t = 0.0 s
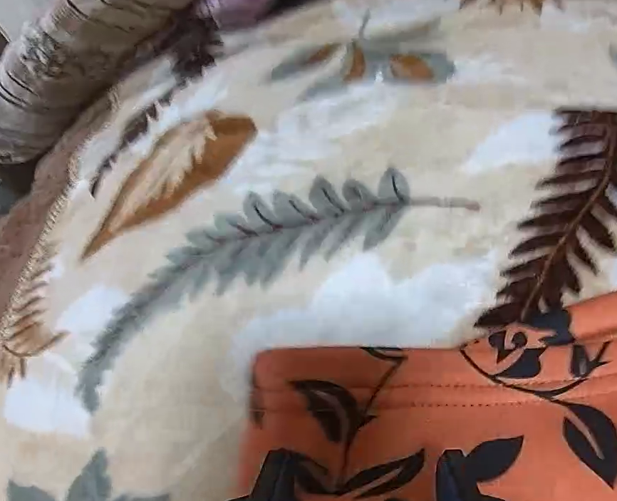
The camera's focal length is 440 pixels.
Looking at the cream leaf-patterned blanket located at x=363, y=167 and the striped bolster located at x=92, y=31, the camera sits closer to the cream leaf-patterned blanket.
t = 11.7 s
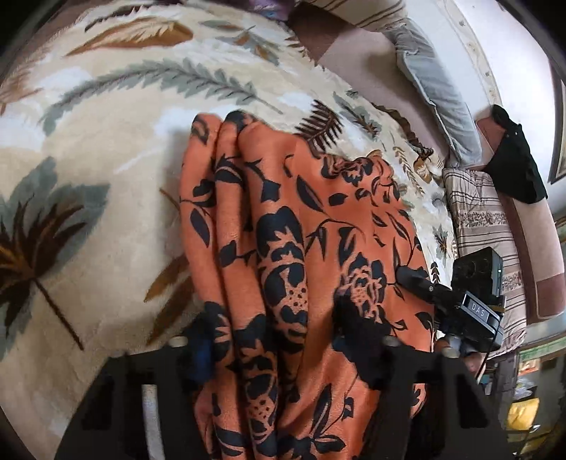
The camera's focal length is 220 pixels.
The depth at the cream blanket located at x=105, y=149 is 9.7 centimetres.
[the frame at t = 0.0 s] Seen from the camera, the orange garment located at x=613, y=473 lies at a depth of 9.3 centimetres.
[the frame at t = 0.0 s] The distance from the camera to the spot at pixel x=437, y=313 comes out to 17.4 centimetres.
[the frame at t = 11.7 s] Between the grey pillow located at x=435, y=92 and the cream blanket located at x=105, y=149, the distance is 66.1 centimetres.
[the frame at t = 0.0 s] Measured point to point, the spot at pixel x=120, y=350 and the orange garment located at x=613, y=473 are 24.5 centimetres apart.
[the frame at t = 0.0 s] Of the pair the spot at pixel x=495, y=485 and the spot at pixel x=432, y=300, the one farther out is the spot at pixel x=432, y=300.
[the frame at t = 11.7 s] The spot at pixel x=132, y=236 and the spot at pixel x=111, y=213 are 2.0 centimetres apart.
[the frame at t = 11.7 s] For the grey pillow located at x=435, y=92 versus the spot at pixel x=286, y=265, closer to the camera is the spot at pixel x=286, y=265.
